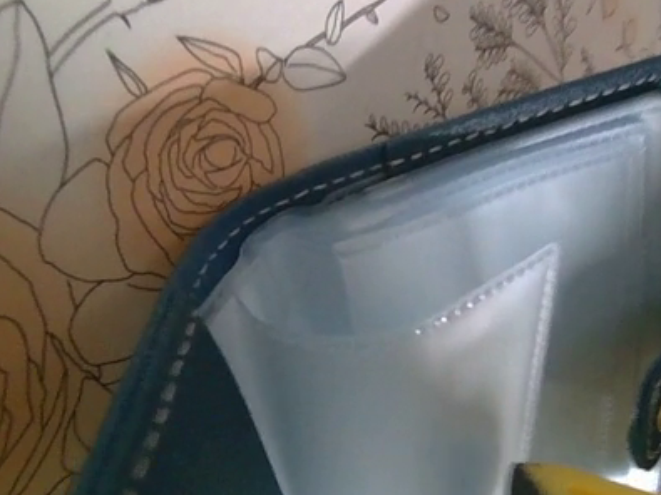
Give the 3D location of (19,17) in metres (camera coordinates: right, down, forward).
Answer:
(-0.030, -0.022, 0.064)

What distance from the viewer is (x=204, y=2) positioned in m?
0.078

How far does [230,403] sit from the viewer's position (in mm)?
76

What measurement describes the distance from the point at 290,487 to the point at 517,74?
9.2 centimetres

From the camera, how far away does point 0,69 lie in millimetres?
64

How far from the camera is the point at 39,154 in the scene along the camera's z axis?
69mm

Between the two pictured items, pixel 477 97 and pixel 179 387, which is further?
pixel 477 97

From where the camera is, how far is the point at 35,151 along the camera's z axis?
68 mm

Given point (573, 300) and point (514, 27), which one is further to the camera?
point (514, 27)

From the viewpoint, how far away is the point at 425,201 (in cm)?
8.6

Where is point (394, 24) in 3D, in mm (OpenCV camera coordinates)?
(10, -35, 102)

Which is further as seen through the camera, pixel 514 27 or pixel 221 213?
pixel 514 27

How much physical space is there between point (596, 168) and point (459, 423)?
4.3cm

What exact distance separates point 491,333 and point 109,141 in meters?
0.058

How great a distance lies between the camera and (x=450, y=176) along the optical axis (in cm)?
8.9

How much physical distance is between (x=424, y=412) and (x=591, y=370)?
0.148 feet

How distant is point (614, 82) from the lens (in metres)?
0.100

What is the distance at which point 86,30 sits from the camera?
2.72 inches

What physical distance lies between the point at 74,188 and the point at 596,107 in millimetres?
76

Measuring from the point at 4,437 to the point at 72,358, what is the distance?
11 mm

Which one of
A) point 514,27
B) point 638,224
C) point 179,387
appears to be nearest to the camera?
point 179,387

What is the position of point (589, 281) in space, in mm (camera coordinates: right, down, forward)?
(42, 6, 104)

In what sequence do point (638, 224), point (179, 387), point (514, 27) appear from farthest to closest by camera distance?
point (514, 27) > point (638, 224) > point (179, 387)
